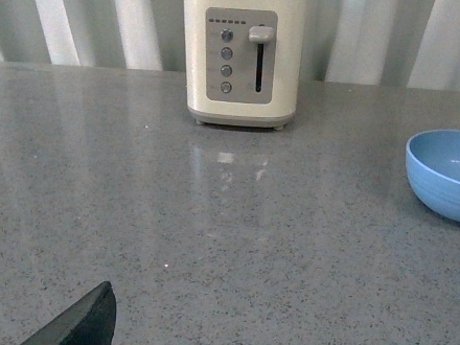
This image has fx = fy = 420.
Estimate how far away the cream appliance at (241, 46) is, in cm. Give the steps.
Physical size ~ 14.2 cm
Edge pixels: (185, 43), (300, 50)
Apparent size = sqrt((300 - 185)**2 + (50 - 43)**2) = 115 px
Depth = focal length * physical size / apparent size = 420 * 14.2 / 115 = 51.9 cm
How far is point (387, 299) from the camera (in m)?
0.31
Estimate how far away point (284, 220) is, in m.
0.40
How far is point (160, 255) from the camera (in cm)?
34.5
